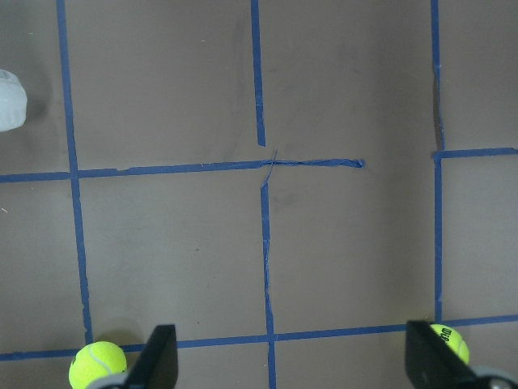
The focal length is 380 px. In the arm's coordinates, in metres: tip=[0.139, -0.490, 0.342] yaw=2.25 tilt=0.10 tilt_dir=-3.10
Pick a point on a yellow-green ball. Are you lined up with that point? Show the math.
Yellow-green ball: at (99, 360)
Spot straight below the gripper: (256, 234)
Gap right in the image ≈ -0.195 m
Gap up in the image ≈ -0.142 m
Image right, in the arm's axes = (cos(yaw), sin(yaw)) = (cos(2.25), sin(2.25)) = (-0.628, 0.778)
Image up, in the arm's axes = (-sin(yaw), cos(yaw)) = (-0.778, -0.628)
Move = gap right × image right + gap up × image up = -0.195 × (-0.628, 0.778) + (-0.142) × (-0.778, -0.628) = (0.233, -0.063) m
Goal = tip + move = (0.139, -0.490) + (0.233, -0.063) = (0.372, -0.553) m
Length of the move = √(0.233² + (-0.063)²) = 0.241 m
Lined up (within 0.02 m)? 0.241 ≥ 0.02, so no
